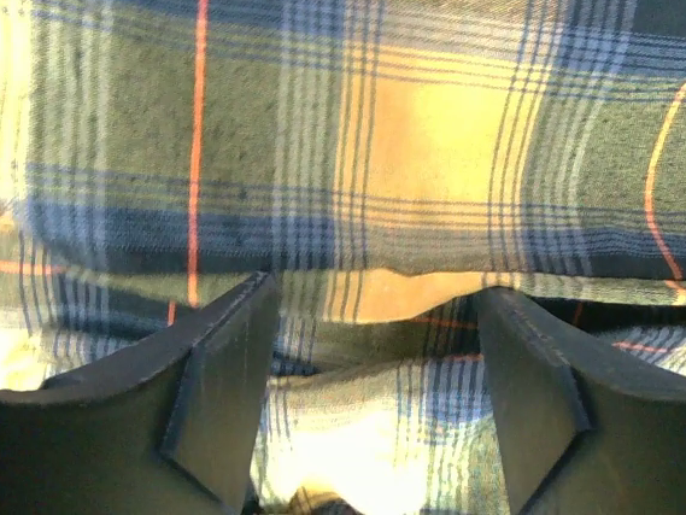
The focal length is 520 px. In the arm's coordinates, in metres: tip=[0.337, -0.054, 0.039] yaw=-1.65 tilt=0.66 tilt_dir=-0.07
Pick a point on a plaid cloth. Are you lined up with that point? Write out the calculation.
Plaid cloth: pixel (411, 120)
Where the gripper would land, going straight down: (375, 289)
Offset right in the picture ~ 0.010 m
Offset up in the picture ~ 0.049 m
Picture right, in the arm's axes = (cos(yaw), sin(yaw)) = (cos(-1.65), sin(-1.65)) = (-0.079, -0.997)
Picture up, in the arm's axes = (-sin(yaw), cos(yaw)) = (0.997, -0.079)
Move = offset right * picture right + offset up * picture up = 0.010 * (-0.079, -0.997) + 0.049 * (0.997, -0.079) = (0.048, -0.014) m
Target = tip + move = (0.337, -0.054) + (0.048, -0.014) = (0.385, -0.068) m
Distance to move = sqrt(0.048**2 + (-0.014)**2) = 0.050 m
Lined up (within 0.02 m)? 0.050 >= 0.02, so no
